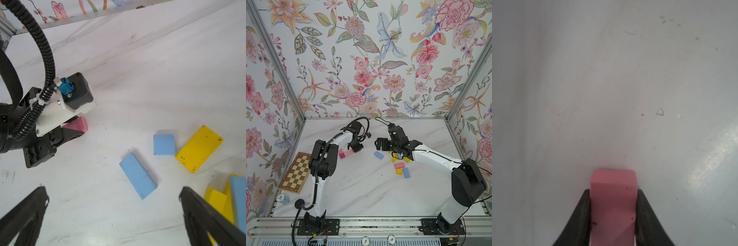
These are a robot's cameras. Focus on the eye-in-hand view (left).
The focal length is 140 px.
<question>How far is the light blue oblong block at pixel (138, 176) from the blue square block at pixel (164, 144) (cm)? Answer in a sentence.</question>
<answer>distance from the light blue oblong block at pixel (138, 176) to the blue square block at pixel (164, 144) is roughly 6.1 centimetres</answer>
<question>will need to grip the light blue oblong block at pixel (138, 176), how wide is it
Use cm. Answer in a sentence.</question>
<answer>The breadth of the light blue oblong block at pixel (138, 176) is about 3.0 centimetres.</answer>
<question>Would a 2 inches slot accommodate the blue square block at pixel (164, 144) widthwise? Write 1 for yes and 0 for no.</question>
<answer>1</answer>
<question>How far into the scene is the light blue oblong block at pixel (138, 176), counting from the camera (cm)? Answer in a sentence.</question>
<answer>The light blue oblong block at pixel (138, 176) sits 21.5 centimetres from the camera.</answer>
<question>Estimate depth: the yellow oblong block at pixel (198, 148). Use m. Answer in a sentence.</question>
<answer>Relative to the camera, the yellow oblong block at pixel (198, 148) sits at a depth of 0.194 metres.</answer>
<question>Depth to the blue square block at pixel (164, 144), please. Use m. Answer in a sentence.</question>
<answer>From the viewpoint of this photo, the blue square block at pixel (164, 144) is 0.213 metres away.</answer>
